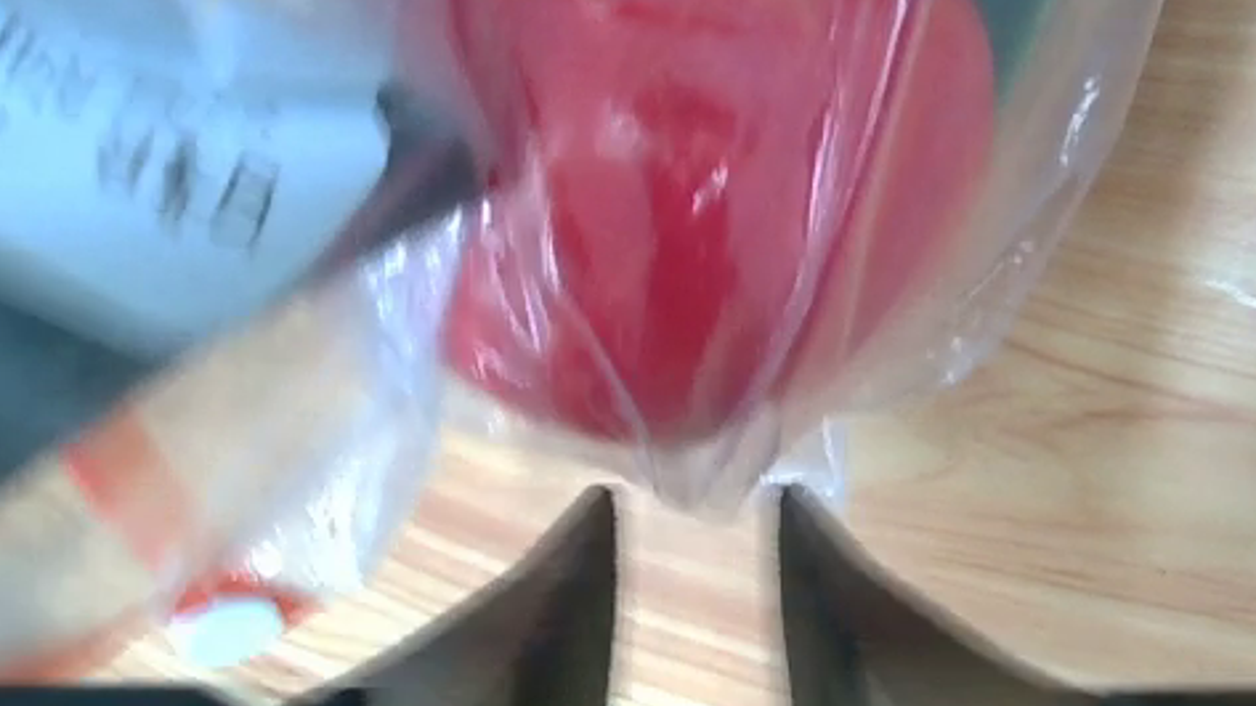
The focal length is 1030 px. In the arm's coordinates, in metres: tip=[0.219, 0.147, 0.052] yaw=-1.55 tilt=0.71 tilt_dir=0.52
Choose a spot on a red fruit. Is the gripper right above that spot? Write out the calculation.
Red fruit: pixel (731, 107)
Spot straight below the gripper: (787, 434)
Gap right in the picture ≈ 0.012 m (measured parallel to the ground, though from here the point appears left of the landing spot)
Gap up in the picture ≈ 0.057 m
Picture right, in the arm's axes = (cos(yaw), sin(yaw)) = (cos(-1.55), sin(-1.55)) = (0.021, -1.000)
Picture up, in the arm's axes = (-sin(yaw), cos(yaw)) = (1.000, 0.021)
Move = gap right × picture right + gap up × picture up = 0.012 × (0.021, -1.000) + 0.057 × (1.000, 0.021) = (0.057, -0.011) m
New position = tip + move = (0.219, 0.147) + (0.057, -0.011) = (0.276, 0.136) m
Length of the move = √(0.057² + (-0.011)²) = 0.058 m
Lined up (within 0.02 m)? 0.058 ≥ 0.02, so no
